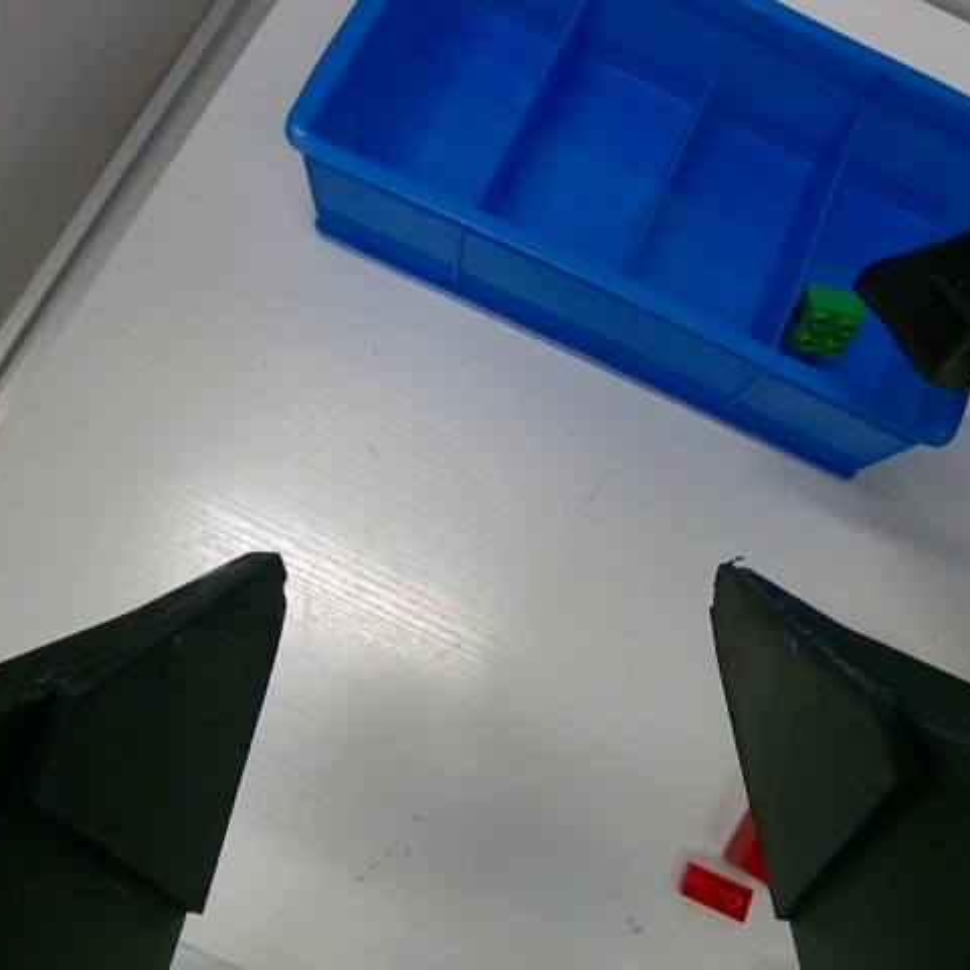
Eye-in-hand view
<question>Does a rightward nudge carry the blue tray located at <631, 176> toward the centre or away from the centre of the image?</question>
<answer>away from the centre</answer>
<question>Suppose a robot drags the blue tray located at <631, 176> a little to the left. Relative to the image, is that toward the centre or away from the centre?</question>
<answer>toward the centre</answer>
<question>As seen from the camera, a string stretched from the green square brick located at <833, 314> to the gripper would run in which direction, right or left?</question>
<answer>left</answer>
